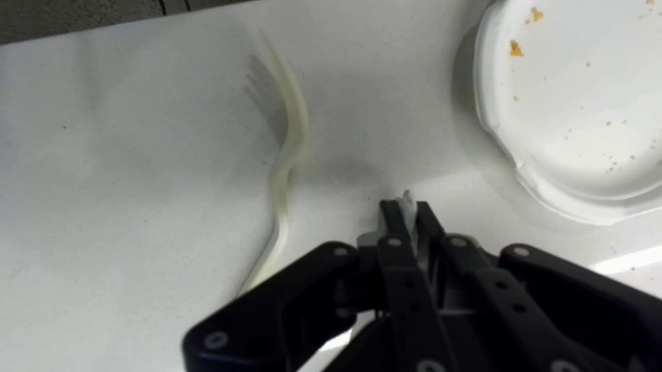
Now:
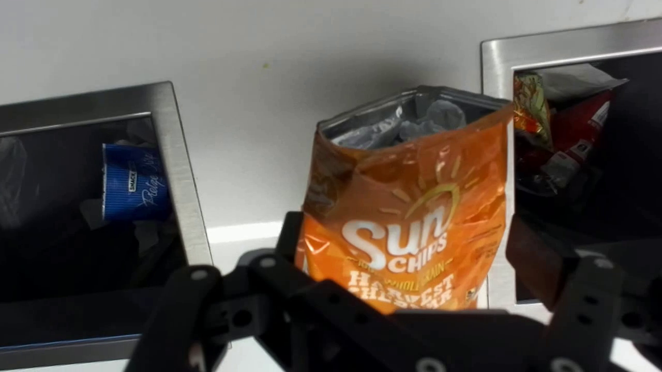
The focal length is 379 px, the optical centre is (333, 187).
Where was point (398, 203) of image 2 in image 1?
out of view
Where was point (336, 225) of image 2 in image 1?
out of view
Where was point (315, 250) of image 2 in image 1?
out of view
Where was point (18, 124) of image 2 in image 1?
out of view
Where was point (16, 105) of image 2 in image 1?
out of view
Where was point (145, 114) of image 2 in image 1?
out of view
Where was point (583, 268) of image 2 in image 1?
on the gripper
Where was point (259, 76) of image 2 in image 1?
out of view
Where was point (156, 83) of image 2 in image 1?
out of view
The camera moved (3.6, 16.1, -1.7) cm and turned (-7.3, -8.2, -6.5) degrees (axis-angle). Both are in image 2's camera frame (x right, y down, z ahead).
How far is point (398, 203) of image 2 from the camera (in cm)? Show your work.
In image 1: out of view, so can't triangulate
Estimated depth ≈ 14.8 cm
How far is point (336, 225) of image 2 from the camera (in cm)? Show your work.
In image 1: out of view, so can't triangulate
Estimated depth ≈ 15.4 cm
